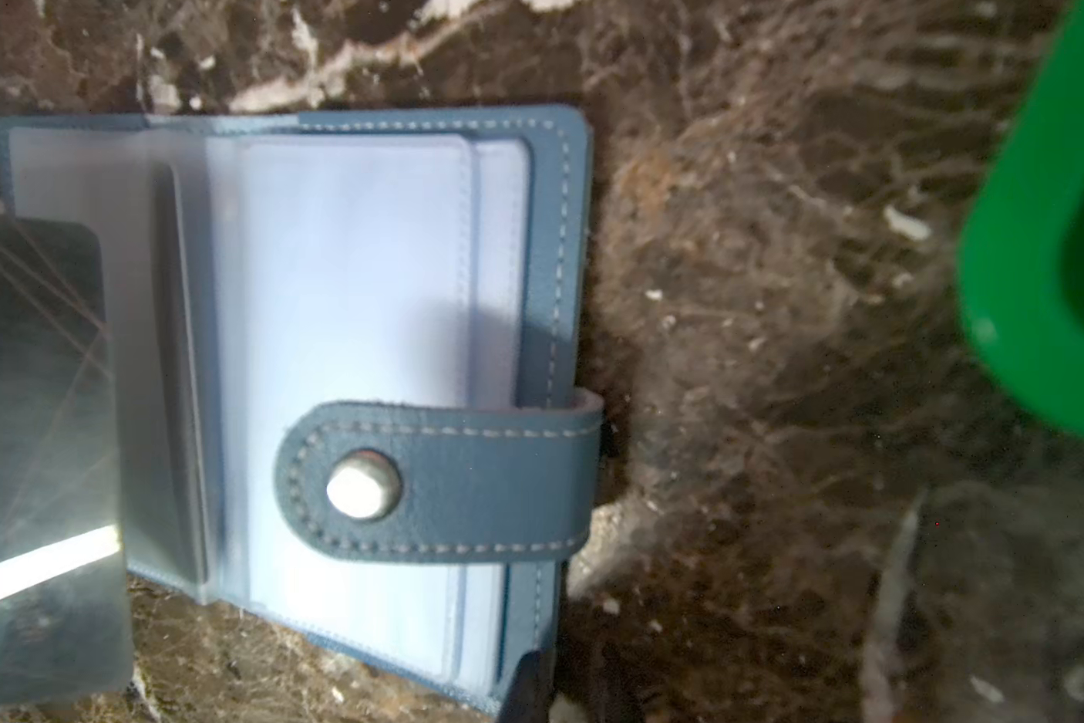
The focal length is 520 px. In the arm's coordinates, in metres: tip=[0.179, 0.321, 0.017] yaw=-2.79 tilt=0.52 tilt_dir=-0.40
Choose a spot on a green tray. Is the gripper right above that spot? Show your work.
Green tray: at (1031, 285)
Where the gripper would land: (569, 663)
Gap right in the picture ~ 0.050 m
Gap up in the picture ~ 0.064 m
Picture right, in the arm's axes = (cos(yaw), sin(yaw)) = (cos(-2.79), sin(-2.79)) = (-0.939, -0.344)
Picture up, in the arm's axes = (-sin(yaw), cos(yaw)) = (0.344, -0.939)
Move = gap right * picture right + gap up * picture up = 0.050 * (-0.939, -0.344) + 0.064 * (0.344, -0.939) = (-0.025, -0.077) m
New position = tip + move = (0.179, 0.321) + (-0.025, -0.077) = (0.154, 0.244) m
Length of the move = sqrt((-0.025)**2 + (-0.077)**2) = 0.081 m
Lined up (within 0.02 m)? 0.081 >= 0.02, so no
